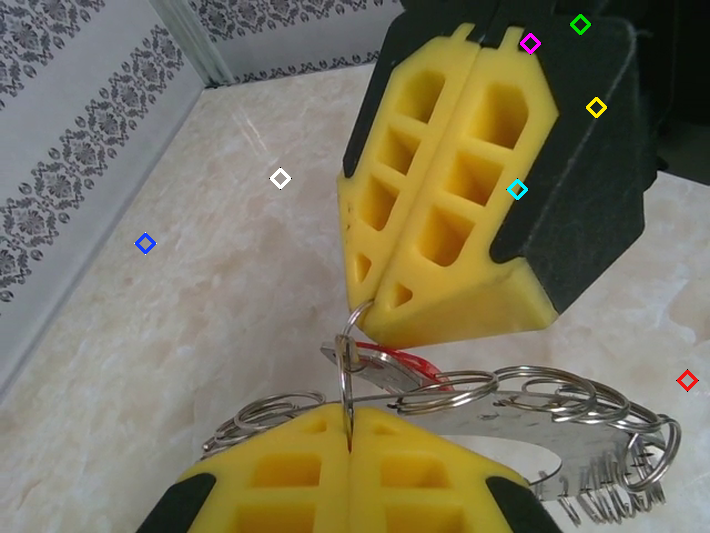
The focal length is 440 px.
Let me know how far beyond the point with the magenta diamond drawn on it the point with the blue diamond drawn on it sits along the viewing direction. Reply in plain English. Seen from the camera, the point with the blue diamond drawn on it lies further off than the point with the magenta diamond drawn on it by about 47.3 cm.
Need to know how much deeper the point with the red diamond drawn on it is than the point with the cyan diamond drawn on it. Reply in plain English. Taking the point with the cyan diamond drawn on it as the reference, the point with the red diamond drawn on it is farther away by 20.0 cm.
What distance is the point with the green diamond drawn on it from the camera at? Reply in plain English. Along the camera's viewing axis, the point with the green diamond drawn on it is 6.7 cm out.
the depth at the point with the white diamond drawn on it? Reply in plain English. The camera's distance to the point with the white diamond drawn on it comes out to 52.8 cm.
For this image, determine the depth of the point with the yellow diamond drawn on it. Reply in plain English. The camera sees the point with the yellow diamond drawn on it at a depth of 6.5 cm.
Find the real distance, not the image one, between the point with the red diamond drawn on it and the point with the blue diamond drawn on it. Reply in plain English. Taking depth into account, the point with the red diamond drawn on it and the point with the blue diamond drawn on it are 55.2 cm apart.
